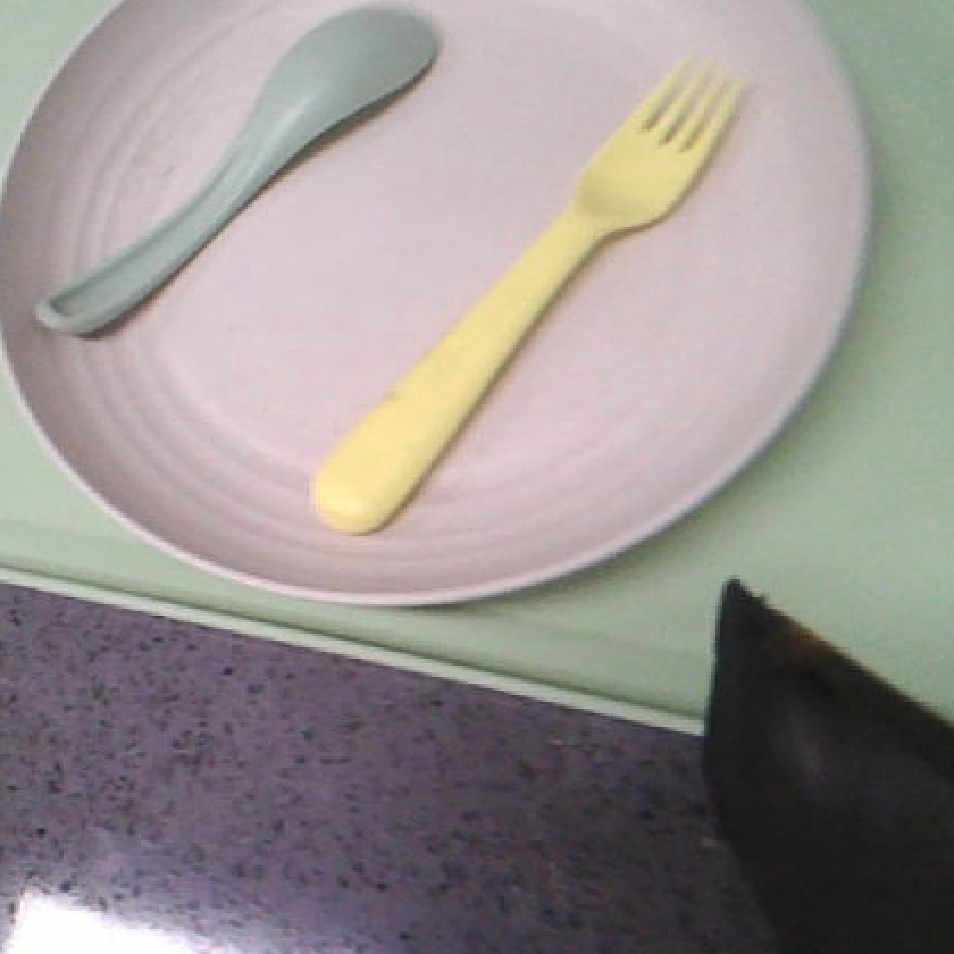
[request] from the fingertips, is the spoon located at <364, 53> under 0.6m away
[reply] yes
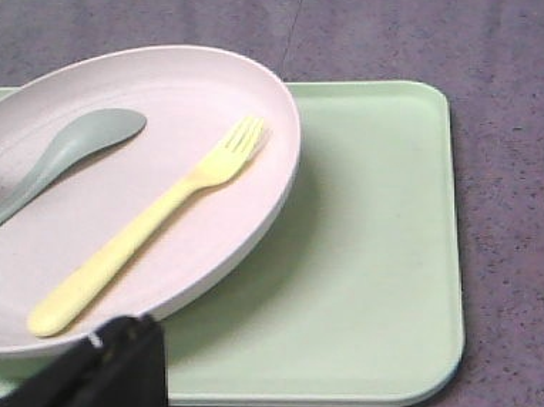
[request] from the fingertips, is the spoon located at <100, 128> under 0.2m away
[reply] no
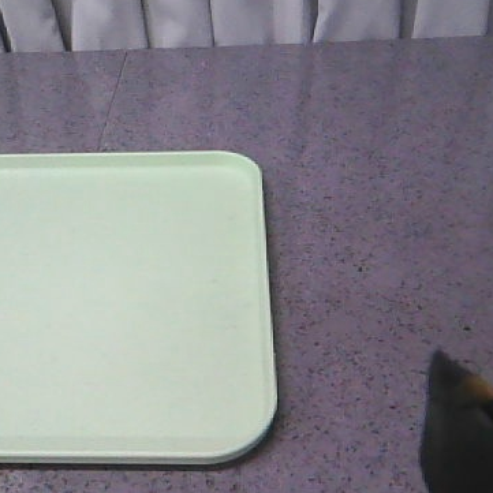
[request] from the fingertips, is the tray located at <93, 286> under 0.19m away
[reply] no
